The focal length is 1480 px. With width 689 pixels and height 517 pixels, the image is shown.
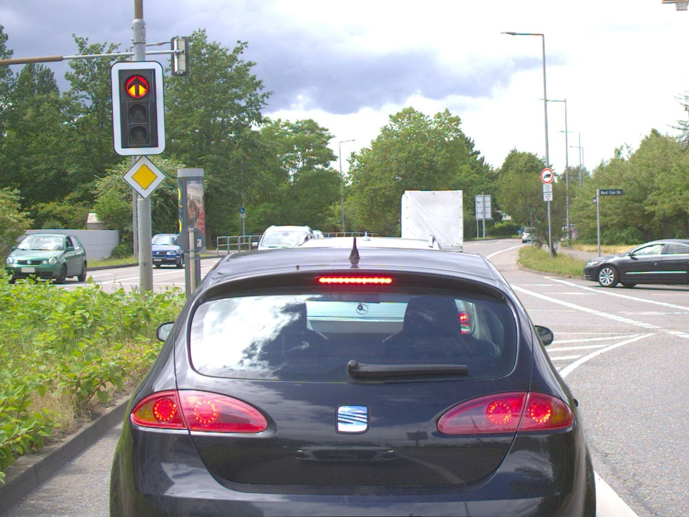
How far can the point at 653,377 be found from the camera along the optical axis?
52.1ft

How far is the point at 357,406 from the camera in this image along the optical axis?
4779 millimetres

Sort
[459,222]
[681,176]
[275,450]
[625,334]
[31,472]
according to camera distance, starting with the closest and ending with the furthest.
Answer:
1. [275,450]
2. [31,472]
3. [625,334]
4. [459,222]
5. [681,176]

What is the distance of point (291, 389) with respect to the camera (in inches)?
193

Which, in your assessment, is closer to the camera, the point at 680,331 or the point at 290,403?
the point at 290,403

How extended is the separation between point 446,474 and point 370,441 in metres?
0.27

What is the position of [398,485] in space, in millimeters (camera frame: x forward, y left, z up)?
(4732, -171, -723)

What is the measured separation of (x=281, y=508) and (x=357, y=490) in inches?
9.9

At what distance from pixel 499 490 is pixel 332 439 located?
581 millimetres

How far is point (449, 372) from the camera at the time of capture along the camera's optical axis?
532cm

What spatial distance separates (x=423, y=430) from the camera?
4814mm

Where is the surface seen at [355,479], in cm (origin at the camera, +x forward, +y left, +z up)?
(481, -3, -71)

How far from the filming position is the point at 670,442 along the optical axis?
35.8 ft

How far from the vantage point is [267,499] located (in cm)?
485

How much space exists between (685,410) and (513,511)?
8425 millimetres

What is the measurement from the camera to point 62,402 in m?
10.6

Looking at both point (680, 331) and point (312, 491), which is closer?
point (312, 491)

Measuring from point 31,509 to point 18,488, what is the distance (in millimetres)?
265

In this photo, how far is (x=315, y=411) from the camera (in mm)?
4966

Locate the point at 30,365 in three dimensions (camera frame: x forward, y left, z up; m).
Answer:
(11.06, 2.34, -0.79)

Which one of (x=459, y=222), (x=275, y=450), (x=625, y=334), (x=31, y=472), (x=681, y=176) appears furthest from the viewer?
(x=681, y=176)

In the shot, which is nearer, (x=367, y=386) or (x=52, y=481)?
(x=367, y=386)

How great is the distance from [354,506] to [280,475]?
0.85 ft
